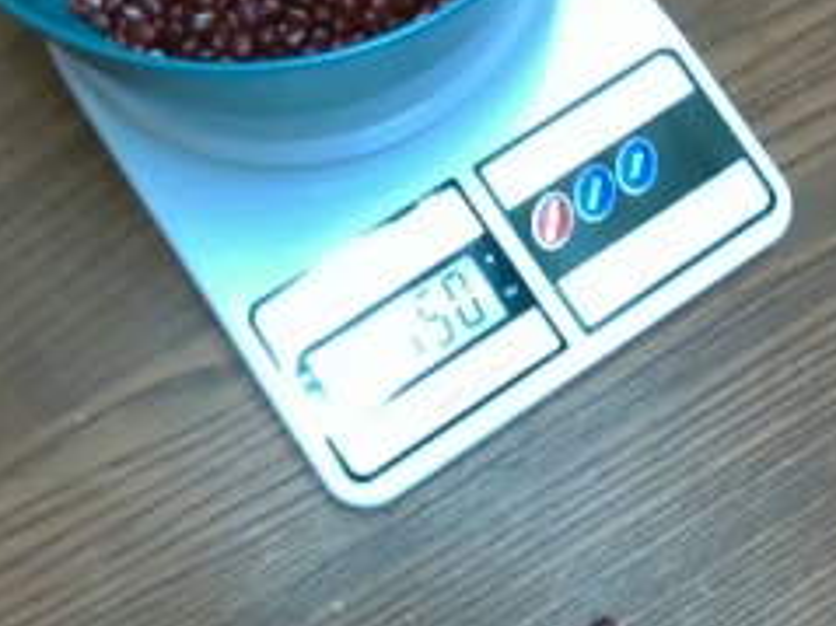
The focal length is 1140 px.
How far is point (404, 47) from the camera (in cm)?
23.8
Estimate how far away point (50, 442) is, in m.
0.312
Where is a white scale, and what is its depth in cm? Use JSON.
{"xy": [438, 250], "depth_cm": 30.8}
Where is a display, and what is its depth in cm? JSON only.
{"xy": [421, 326], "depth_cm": 30.5}
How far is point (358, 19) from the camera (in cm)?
28.5
